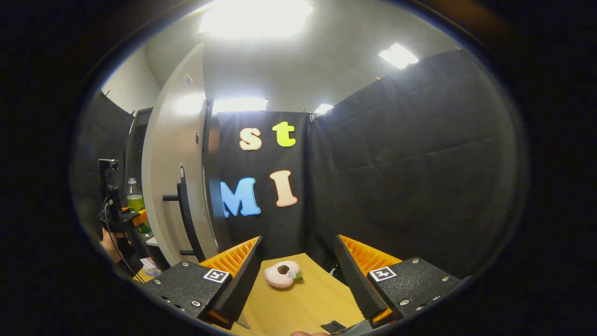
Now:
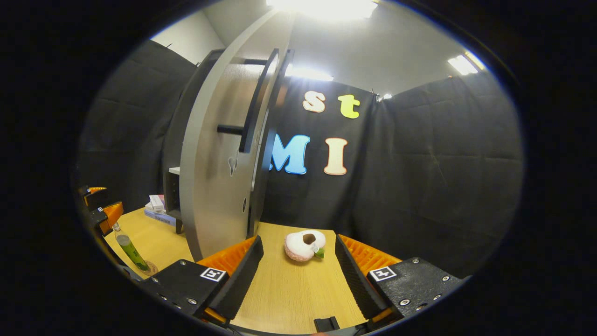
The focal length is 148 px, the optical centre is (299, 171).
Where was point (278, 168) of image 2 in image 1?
[234, 213]
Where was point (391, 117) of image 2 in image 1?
[326, 136]
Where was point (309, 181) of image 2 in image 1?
[266, 218]
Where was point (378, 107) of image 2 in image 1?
[313, 127]
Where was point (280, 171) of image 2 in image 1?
[237, 216]
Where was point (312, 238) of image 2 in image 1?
[286, 268]
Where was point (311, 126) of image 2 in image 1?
[253, 165]
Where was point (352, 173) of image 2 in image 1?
[304, 199]
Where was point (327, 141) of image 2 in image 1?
[271, 176]
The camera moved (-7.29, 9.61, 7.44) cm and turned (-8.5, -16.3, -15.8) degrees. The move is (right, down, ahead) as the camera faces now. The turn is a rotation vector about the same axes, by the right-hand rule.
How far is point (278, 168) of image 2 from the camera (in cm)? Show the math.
In image 1: (234, 213)
Lens distortion: too large to triangulate
Depth by eye ≈ 93.6 cm
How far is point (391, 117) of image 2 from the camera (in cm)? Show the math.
In image 1: (326, 136)
Lens distortion: too large to triangulate
Depth by eye ≈ 81.9 cm
